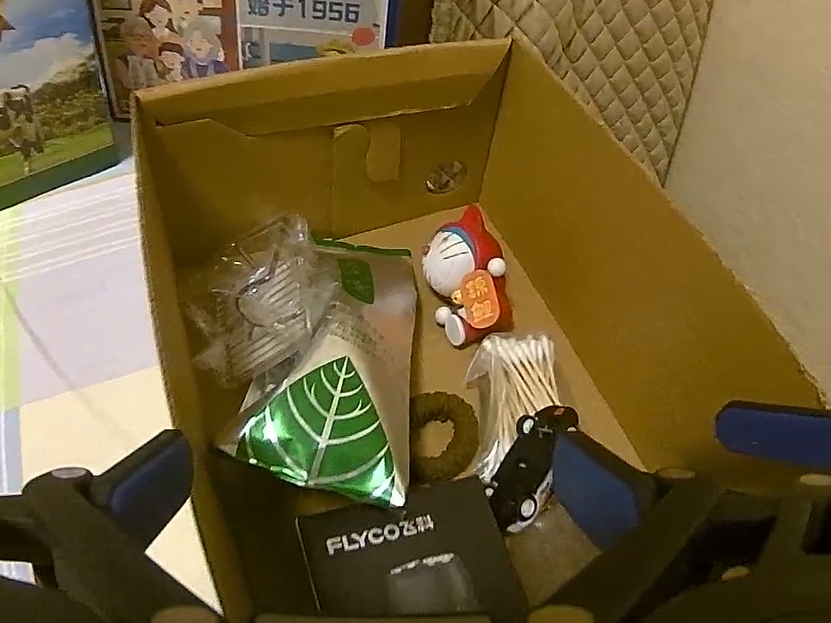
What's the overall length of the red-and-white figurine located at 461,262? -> 2.6 inches
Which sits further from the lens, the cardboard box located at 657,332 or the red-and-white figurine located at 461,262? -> the red-and-white figurine
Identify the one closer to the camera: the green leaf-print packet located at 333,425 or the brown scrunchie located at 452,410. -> the green leaf-print packet
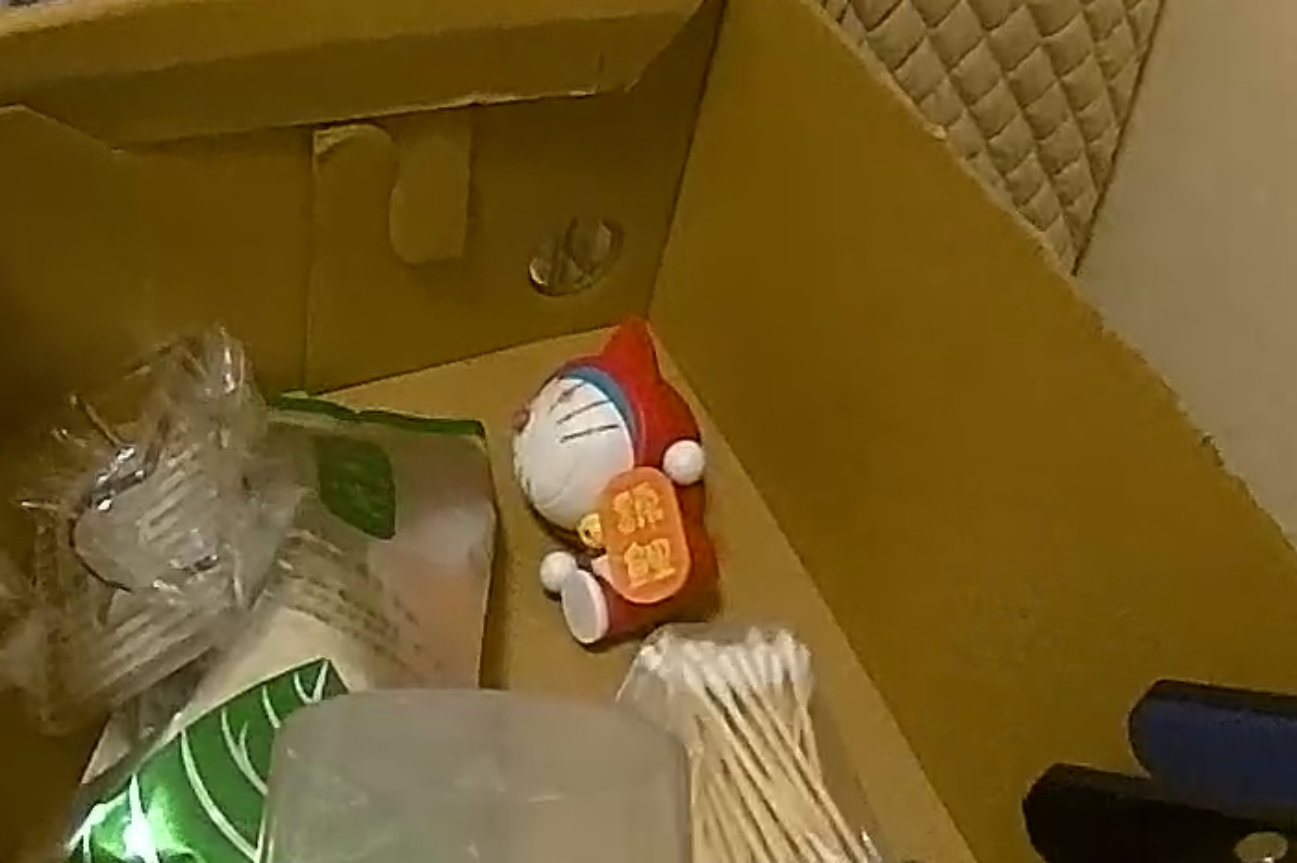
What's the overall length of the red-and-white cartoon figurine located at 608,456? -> 2.6 inches
